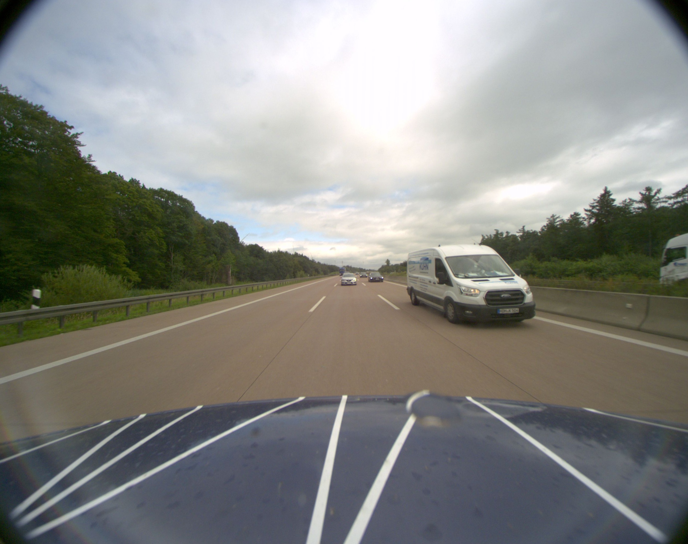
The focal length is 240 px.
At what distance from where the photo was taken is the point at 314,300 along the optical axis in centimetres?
1453

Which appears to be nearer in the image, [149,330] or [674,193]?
[149,330]

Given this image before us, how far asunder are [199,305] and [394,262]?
11.5 m

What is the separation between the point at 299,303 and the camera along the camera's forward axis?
13.4 meters

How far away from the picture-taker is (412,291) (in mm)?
10781

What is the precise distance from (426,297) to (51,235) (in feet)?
124

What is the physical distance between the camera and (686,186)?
57264 millimetres

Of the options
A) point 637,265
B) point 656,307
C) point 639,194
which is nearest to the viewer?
point 656,307

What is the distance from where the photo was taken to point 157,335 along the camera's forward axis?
6.98m

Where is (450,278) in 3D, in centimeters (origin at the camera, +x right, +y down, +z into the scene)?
(448, 17, 1029)

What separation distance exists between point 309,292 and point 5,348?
1531cm

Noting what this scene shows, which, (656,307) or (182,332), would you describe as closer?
(656,307)

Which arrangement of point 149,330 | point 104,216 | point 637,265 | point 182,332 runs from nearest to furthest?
point 182,332 < point 149,330 < point 104,216 < point 637,265

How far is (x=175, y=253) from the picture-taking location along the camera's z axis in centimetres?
5722

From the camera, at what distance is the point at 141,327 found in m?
8.29

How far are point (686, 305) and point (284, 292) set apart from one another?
20091mm

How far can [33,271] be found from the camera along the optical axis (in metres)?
21.7

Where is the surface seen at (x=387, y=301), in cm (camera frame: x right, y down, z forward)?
(225, 146, 1302)

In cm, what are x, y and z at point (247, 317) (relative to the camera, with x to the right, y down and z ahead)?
(-383, 168, 944)

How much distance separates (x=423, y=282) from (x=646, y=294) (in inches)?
243

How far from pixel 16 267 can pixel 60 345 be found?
23800 millimetres

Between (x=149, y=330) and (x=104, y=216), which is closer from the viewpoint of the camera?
(x=149, y=330)

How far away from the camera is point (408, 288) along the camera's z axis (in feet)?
37.5
